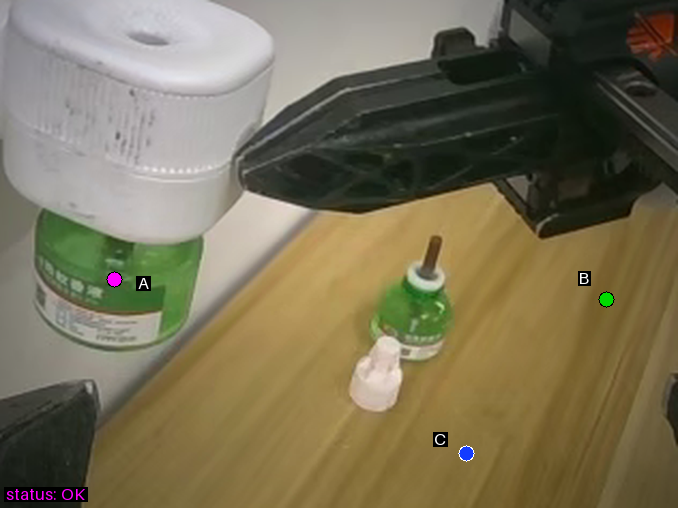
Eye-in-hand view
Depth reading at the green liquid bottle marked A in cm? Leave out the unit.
21.1
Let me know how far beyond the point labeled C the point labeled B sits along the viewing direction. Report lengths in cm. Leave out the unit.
13.1
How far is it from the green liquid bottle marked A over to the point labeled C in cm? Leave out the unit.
28.5
